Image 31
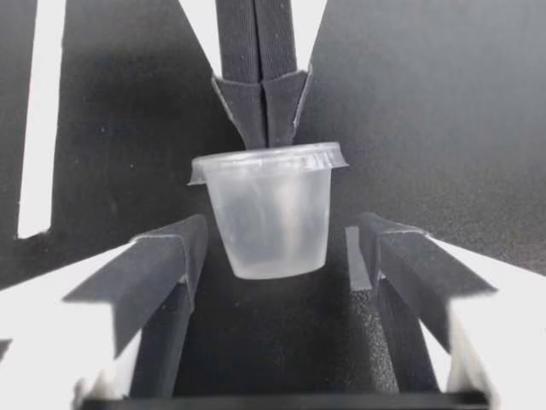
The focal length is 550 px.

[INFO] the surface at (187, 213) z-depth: 172 millimeters.
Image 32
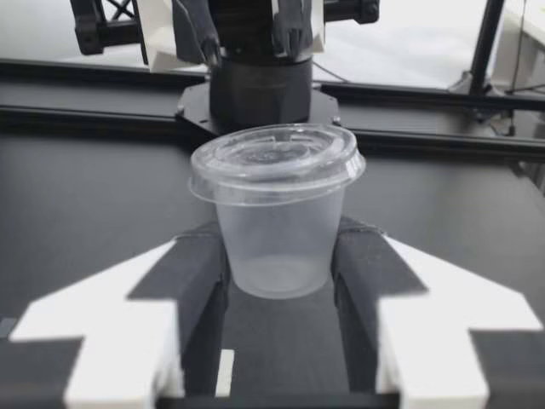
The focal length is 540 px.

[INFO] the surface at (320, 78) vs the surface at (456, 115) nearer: The surface at (456, 115).
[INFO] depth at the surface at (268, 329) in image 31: 165 millimeters.
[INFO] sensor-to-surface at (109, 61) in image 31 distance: 184 millimeters.
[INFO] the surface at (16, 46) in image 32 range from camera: 862 millimeters.
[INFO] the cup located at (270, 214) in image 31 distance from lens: 141 millimeters.
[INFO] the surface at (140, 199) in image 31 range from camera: 171 millimeters.
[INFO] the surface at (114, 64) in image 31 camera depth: 183 millimeters.
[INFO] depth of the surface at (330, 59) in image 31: 195 millimeters.
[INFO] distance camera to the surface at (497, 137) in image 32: 654 millimeters.
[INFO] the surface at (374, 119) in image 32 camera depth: 717 millimeters.
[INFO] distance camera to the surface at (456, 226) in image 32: 509 millimeters.
